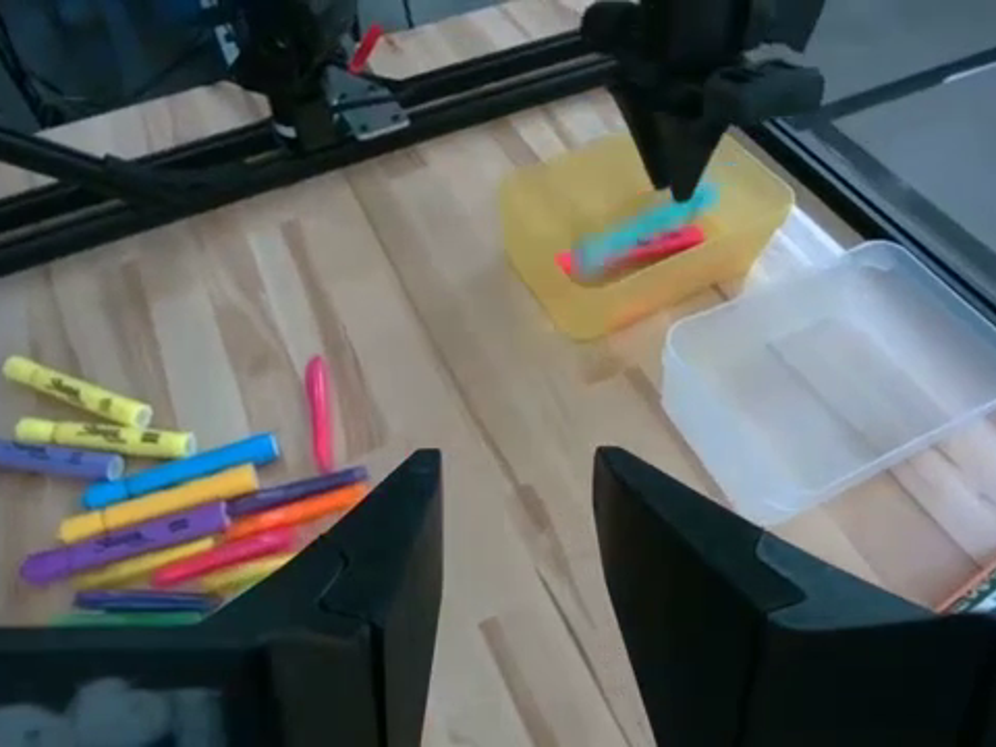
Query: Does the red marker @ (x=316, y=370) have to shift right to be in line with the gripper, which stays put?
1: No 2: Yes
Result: 2: Yes
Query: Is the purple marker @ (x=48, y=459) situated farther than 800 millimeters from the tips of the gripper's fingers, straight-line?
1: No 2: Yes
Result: 1: No
